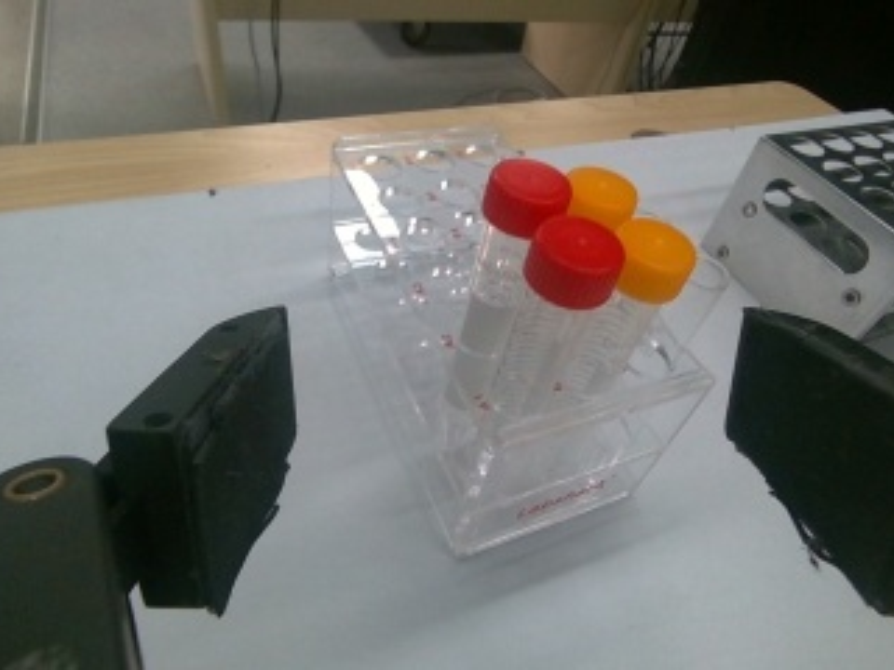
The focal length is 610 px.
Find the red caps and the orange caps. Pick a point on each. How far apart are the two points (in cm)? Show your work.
Red caps: at (574, 263), depth: about 12.7 cm
Orange caps: at (655, 258), depth: about 14.3 cm
Offset in the image plane: about 2.3 cm
Depth offset = 14.3 - 12.7 = 1.6 cm
Total distance = sqrt(offset in the image plane^2 + depth offset^2) = sqrt(2.3^2 + 1.6^2) = 2.8 cm
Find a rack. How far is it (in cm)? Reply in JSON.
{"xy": [571, 495], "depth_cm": 21.2}
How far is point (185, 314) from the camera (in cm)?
26.9
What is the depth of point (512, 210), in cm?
14.4
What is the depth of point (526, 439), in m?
0.162
